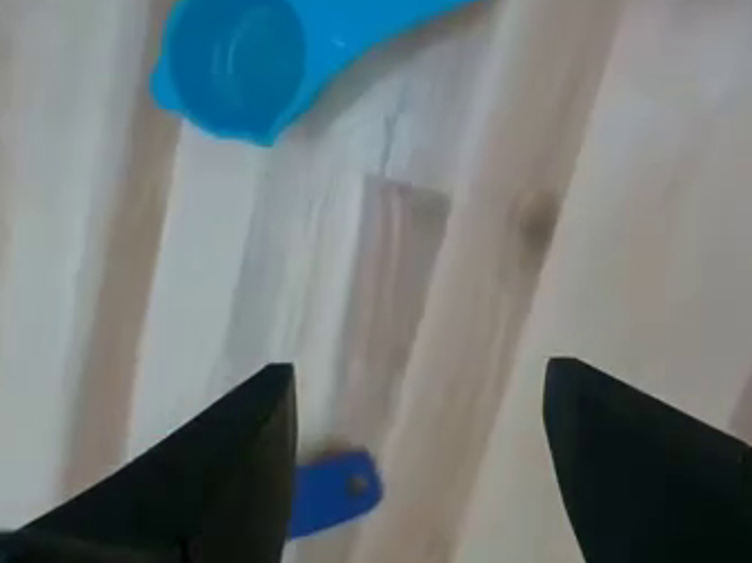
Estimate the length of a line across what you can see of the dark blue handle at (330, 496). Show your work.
Physical size ≈ 3.3 cm
Edges: (317, 456), (340, 524)
Size in pixels = sqrt((340 - 317)^2 + (524 - 456)^2) = 72 px
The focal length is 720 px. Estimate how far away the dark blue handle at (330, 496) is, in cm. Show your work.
Distance = focal length * physical size / size in pixels = 720 * 3.3 / 72 = 33.0 cm
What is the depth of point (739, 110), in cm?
26.6
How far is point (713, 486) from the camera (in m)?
0.066
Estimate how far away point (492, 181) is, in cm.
29.7
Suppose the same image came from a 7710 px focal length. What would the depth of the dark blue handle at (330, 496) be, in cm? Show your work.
Distance = focal length * physical size / size in pixels = 7710 * 3.3 / 72 = 353.4 cm
